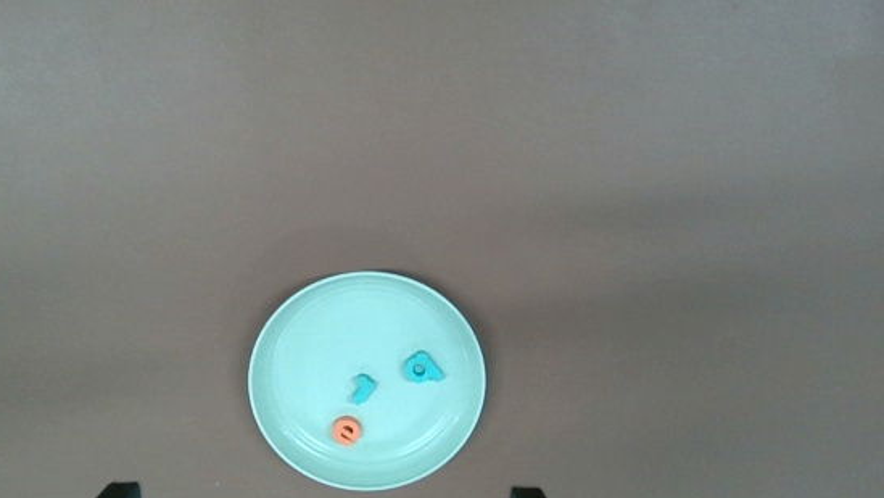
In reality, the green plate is 20.0 centimetres wide.
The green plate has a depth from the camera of 54.0 centimetres.
